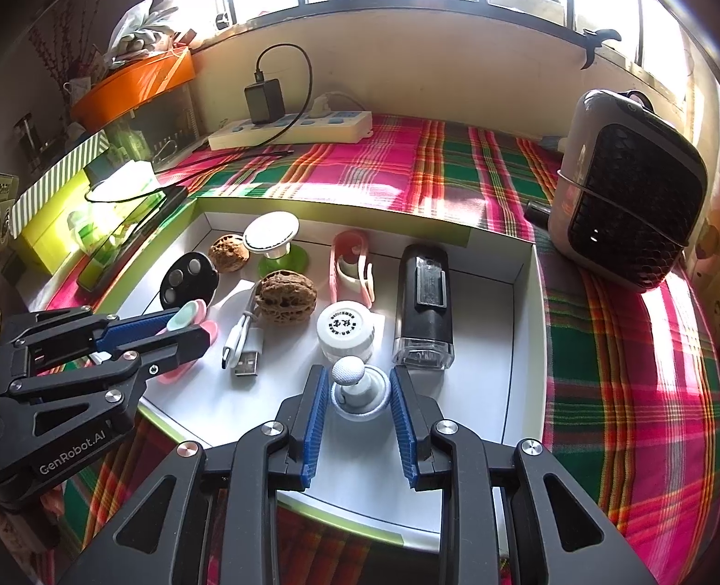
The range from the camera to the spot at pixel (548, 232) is 193 millimetres.
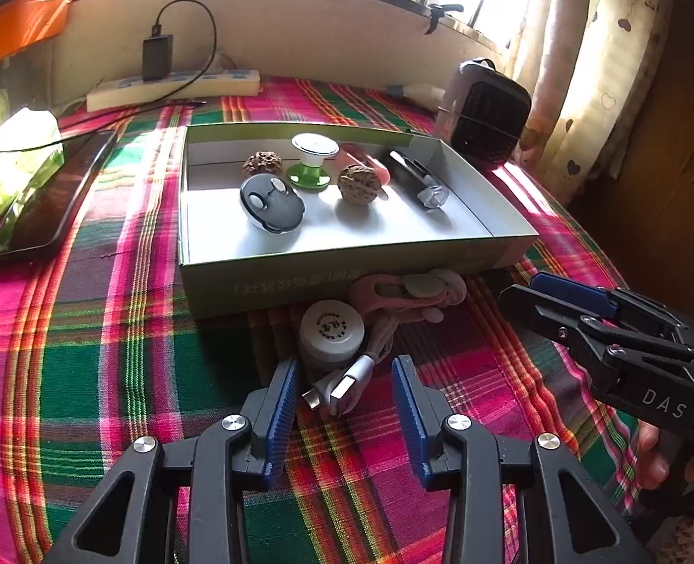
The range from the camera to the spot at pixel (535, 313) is 122 millimetres.
